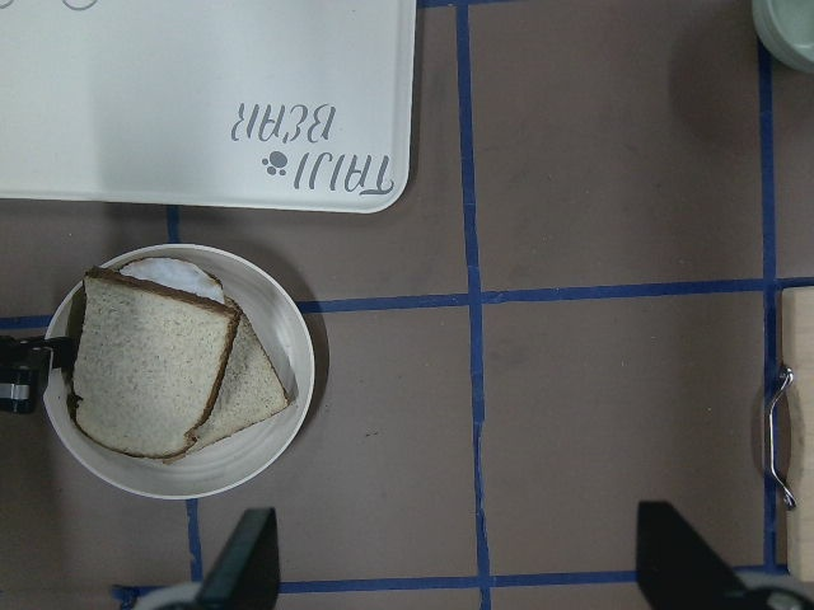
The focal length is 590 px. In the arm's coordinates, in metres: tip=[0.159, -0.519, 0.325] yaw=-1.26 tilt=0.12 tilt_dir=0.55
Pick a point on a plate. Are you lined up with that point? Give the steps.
Plate: at (224, 464)
Going straight down, the gripper lands at: (437, 377)
Offset right in the picture ≈ -0.174 m
Offset up in the picture ≈ -0.066 m
Picture right, in the arm's axes = (cos(yaw), sin(yaw)) = (cos(-1.26), sin(-1.26)) = (0.306, -0.952)
Picture up, in the arm's axes = (-sin(yaw), cos(yaw)) = (0.952, 0.306)
Move = offset right × picture right + offset up × picture up = -0.174 × (0.306, -0.952) + (-0.066) × (0.952, 0.306) = (-0.116, 0.145) m
New position = tip + move = (0.159, -0.519) + (-0.116, 0.145) = (0.043, -0.374) m
Distance to move = √((-0.116)² + 0.145²) = 0.186 m
Lined up (within 0.02 m)? 0.186 ≥ 0.02, so no
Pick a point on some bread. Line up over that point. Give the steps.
Bread: at (157, 342)
Going straight down, the gripper lands at: (437, 377)
Offset right in the picture ≈ -0.211 m
Offset up in the picture ≈ 0.034 m
Picture right, in the arm's axes = (cos(yaw), sin(yaw)) = (cos(-1.26), sin(-1.26)) = (0.306, -0.952)
Picture up, in the arm's axes = (-sin(yaw), cos(yaw)) = (0.952, 0.306)
Move = offset right × picture right + offset up × picture up = -0.211 × (0.306, -0.952) + 0.034 × (0.952, 0.306) = (-0.032, 0.211) m
New position = tip + move = (0.159, -0.519) + (-0.032, 0.211) = (0.127, -0.308) m
Distance to move = √((-0.032)² + 0.211²) = 0.213 m
Already lined up (within 0.02 m)? 0.213 ≥ 0.02, so no
